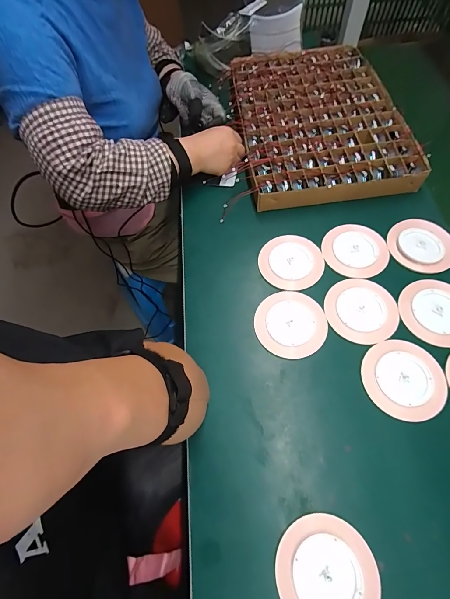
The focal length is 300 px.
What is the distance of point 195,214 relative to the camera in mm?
537

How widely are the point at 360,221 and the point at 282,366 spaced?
0.284m

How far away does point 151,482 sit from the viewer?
18.93 inches

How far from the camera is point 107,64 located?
18.75 inches

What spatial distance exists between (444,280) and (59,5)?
2.178ft

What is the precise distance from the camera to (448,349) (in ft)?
1.313

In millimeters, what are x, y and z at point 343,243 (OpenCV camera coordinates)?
(191, -90, 481)

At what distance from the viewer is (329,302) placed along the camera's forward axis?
44.1 centimetres

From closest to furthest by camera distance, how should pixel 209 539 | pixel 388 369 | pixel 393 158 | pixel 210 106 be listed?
pixel 209 539 → pixel 388 369 → pixel 393 158 → pixel 210 106

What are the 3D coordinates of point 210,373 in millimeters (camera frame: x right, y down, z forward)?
(-19, 101, 409)

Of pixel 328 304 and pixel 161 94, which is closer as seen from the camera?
pixel 328 304

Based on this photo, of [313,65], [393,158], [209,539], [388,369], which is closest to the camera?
[209,539]

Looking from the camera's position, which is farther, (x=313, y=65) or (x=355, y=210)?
(x=313, y=65)

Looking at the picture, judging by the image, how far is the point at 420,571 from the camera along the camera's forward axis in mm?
301

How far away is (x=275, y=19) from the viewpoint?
0.647 meters

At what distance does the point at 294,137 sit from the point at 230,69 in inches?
10.82

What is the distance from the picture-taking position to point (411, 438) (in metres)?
0.353

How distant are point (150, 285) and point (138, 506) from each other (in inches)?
21.21

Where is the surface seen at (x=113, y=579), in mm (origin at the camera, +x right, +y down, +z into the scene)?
(-138, 348, 371)

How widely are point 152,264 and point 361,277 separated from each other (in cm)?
48.9

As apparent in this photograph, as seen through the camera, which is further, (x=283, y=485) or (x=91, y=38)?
(x=91, y=38)

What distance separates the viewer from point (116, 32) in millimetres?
505

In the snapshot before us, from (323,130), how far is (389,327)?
0.385 metres
